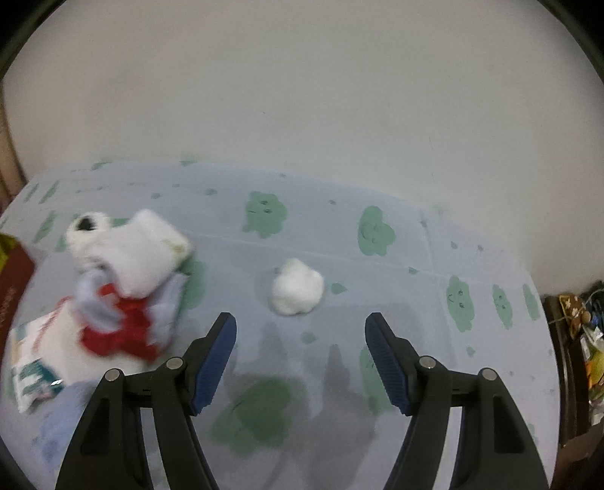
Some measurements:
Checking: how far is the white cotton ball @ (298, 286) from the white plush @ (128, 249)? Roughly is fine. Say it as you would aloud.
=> thirteen centimetres
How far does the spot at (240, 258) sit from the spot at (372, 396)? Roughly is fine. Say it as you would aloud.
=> sixteen centimetres
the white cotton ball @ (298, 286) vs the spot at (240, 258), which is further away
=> the spot at (240, 258)
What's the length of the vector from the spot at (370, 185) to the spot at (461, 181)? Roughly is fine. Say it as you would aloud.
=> thirteen centimetres
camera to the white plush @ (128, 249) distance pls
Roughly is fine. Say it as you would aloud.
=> thirteen centimetres
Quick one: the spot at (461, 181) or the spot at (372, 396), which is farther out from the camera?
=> the spot at (461, 181)
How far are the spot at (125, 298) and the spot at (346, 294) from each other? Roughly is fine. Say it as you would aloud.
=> seventeen centimetres
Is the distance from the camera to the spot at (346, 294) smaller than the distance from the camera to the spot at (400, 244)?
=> yes
